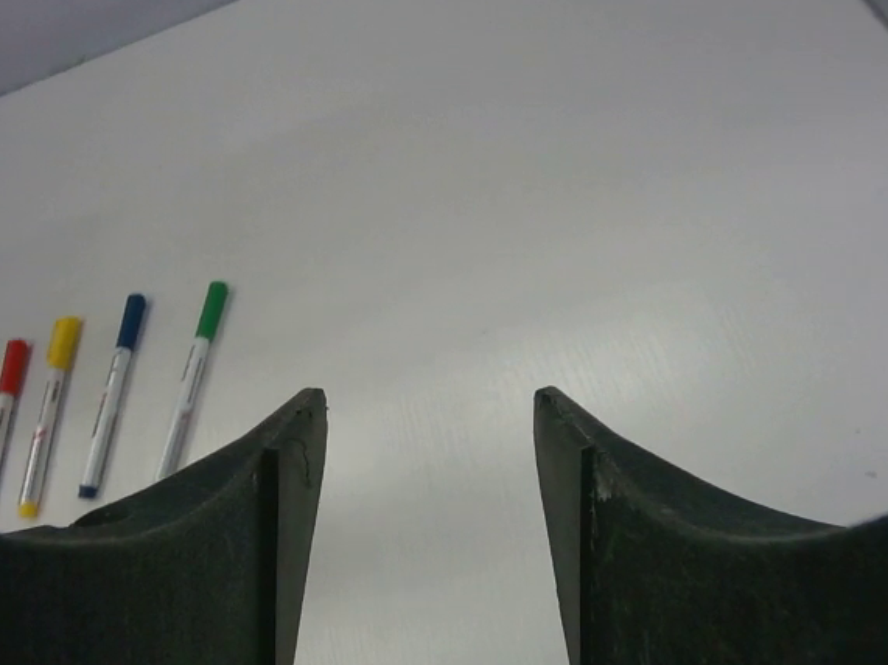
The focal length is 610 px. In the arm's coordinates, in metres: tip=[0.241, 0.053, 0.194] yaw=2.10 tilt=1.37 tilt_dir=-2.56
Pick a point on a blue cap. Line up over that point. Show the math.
Blue cap: at (134, 303)
Going straight down, the gripper lands at: (525, 528)
Offset right in the image ≈ -0.258 m
Offset up in the image ≈ 0.161 m
Image right, in the arm's axes = (cos(yaw), sin(yaw)) = (cos(2.10), sin(2.10)) = (-0.505, 0.863)
Image up, in the arm's axes = (-sin(yaw), cos(yaw)) = (-0.863, -0.505)
Move = offset right × image right + offset up × image up = -0.258 × (-0.505, 0.863) + 0.161 × (-0.863, -0.505) = (-0.009, -0.304) m
Goal = tip + move = (0.241, 0.053) + (-0.009, -0.304) = (0.232, -0.251) m
Distance to move = √((-0.009)² + (-0.304)²) = 0.304 m
Lined up already (within 0.02 m)? 0.304 ≥ 0.02, so no
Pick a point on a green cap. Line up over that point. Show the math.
Green cap: at (216, 295)
Going straight down, the gripper lands at: (525, 528)
Offset right in the image ≈ -0.194 m
Offset up in the image ≈ 0.159 m
Image right, in the arm's axes = (cos(yaw), sin(yaw)) = (cos(2.10), sin(2.10)) = (-0.505, 0.863)
Image up, in the arm's axes = (-sin(yaw), cos(yaw)) = (-0.863, -0.505)
Move = offset right × image right + offset up × image up = -0.194 × (-0.505, 0.863) + 0.159 × (-0.863, -0.505) = (-0.039, -0.248) m
Goal = tip + move = (0.241, 0.053) + (-0.039, -0.248) = (0.202, -0.195) m
Distance to move = √((-0.039)² + (-0.248)²) = 0.251 m
Lined up already (within 0.02 m)? 0.251 ≥ 0.02, so no
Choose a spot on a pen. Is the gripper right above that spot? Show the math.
Pen: at (109, 404)
Going straight down, the gripper lands at: (525, 528)
Offset right in the image ≈ -0.261 m
Offset up in the image ≈ 0.088 m
Image right, in the arm's axes = (cos(yaw), sin(yaw)) = (cos(2.10), sin(2.10)) = (-0.505, 0.863)
Image up, in the arm's axes = (-sin(yaw), cos(yaw)) = (-0.863, -0.505)
Move = offset right × image right + offset up × image up = -0.261 × (-0.505, 0.863) + 0.088 × (-0.863, -0.505) = (0.056, -0.270) m
Goal = tip + move = (0.241, 0.053) + (0.056, -0.270) = (0.297, -0.217) m
Distance to move = √(0.056² + (-0.270)²) = 0.276 m
Lined up (within 0.02 m)? 0.276 ≥ 0.02, so no
